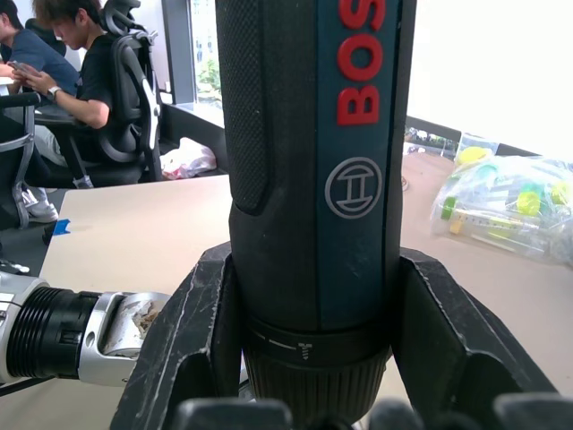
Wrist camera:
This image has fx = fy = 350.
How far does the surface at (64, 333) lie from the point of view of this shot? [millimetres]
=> Estimated at 207 millimetres.
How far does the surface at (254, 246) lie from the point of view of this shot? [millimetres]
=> Estimated at 70 millimetres.
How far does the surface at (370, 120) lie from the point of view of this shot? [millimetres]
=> Estimated at 61 millimetres.
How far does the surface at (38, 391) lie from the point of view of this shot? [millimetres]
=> Estimated at 265 millimetres.
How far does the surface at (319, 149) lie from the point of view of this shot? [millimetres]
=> Estimated at 60 millimetres.
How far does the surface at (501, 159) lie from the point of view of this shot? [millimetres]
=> Estimated at 554 millimetres.
